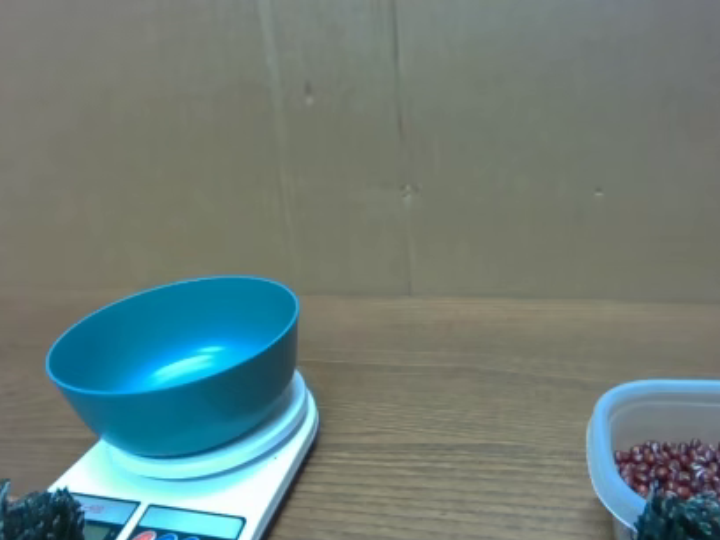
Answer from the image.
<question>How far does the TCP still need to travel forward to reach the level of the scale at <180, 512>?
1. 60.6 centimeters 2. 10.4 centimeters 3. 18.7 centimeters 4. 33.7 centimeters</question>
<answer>3. 18.7 centimeters</answer>
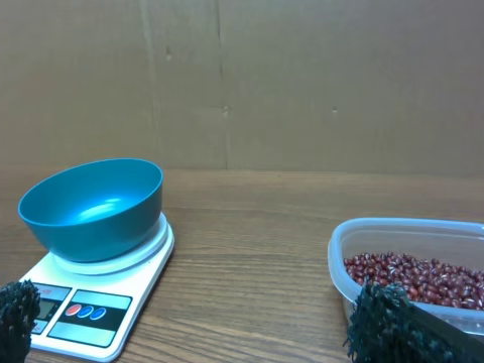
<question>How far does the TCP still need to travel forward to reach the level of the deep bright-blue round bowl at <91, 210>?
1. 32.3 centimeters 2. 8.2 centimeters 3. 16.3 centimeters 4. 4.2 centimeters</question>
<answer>1. 32.3 centimeters</answer>
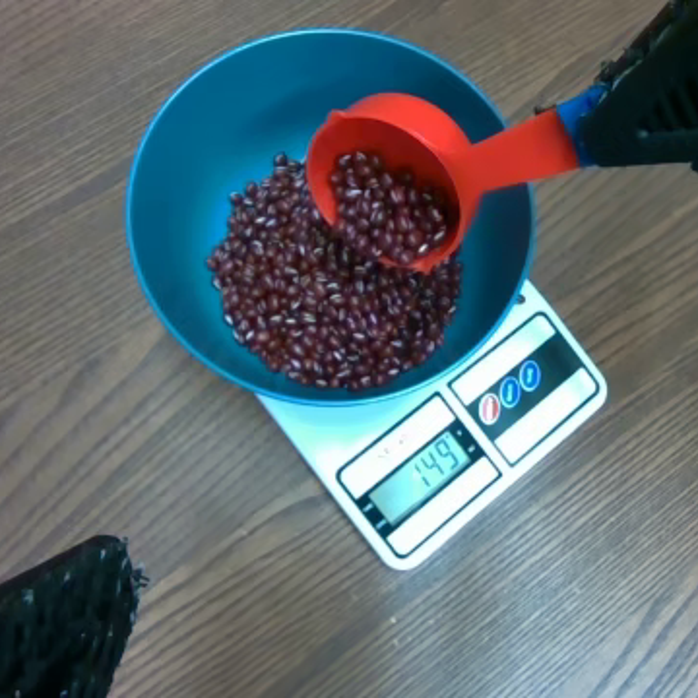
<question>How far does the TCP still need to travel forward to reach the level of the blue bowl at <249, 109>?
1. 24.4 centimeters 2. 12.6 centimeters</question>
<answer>1. 24.4 centimeters</answer>
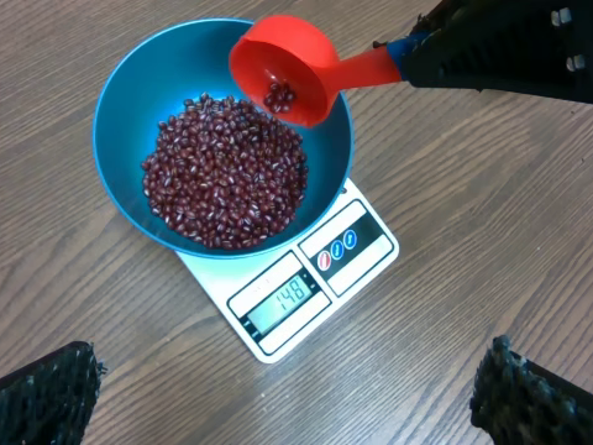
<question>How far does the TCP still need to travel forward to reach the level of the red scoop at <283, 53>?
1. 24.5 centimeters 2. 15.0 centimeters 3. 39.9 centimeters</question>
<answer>2. 15.0 centimeters</answer>
